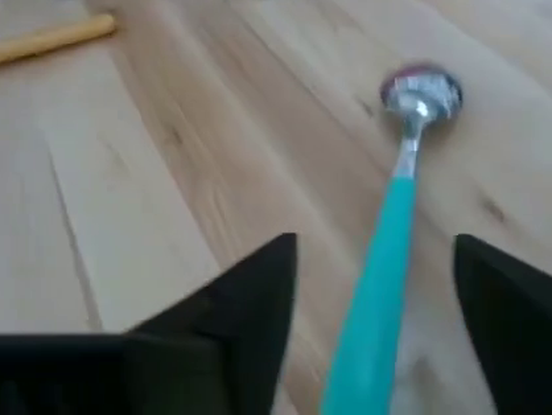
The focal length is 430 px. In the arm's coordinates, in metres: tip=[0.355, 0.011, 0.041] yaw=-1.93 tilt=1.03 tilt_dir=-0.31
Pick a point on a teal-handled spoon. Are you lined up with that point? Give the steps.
Teal-handled spoon: at (420, 90)
Going straight down, the gripper lands at: (381, 320)
Offset right in the picture ≈ 0.025 m
Offset up in the picture ≈ 0.105 m
Picture right, in the arm's axes = (cos(yaw), sin(yaw)) = (cos(-1.93), sin(-1.93)) = (-0.352, -0.936)
Picture up, in the arm's axes = (-sin(yaw), cos(yaw)) = (0.936, -0.352)
Move = offset right * picture right + offset up * picture up = 0.025 * (-0.352, -0.936) + 0.105 * (0.936, -0.352) = (0.089, -0.060) m
Goal = tip + move = (0.355, 0.011) + (0.089, -0.060) = (0.444, -0.049) m
Length of the move = sqrt(0.089^2 + (-0.060)^2) = 0.107 m
Lined up (within 0.02 m)? 0.107 >= 0.02, so no
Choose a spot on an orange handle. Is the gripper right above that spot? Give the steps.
Orange handle: at (45, 40)
Going straight down, the gripper lands at: (381, 320)
Offset right in the picture ≈ -0.179 m
Offset up in the picture ≈ 0.154 m
Picture right, in the arm's axes = (cos(yaw), sin(yaw)) = (cos(-1.93), sin(-1.93)) = (-0.352, -0.936)
Picture up, in the arm's axes = (-sin(yaw), cos(yaw)) = (0.936, -0.352)
Move = offset right * picture right + offset up * picture up = -0.179 * (-0.352, -0.936) + 0.154 * (0.936, -0.352) = (0.207, 0.113) m
Goal = tip + move = (0.355, 0.011) + (0.207, 0.113) = (0.562, 0.124) m
Length of the move = sqrt(0.207^2 + 0.113^2) = 0.236 m
Lined up (within 0.02 m)? 0.236 >= 0.02, so no
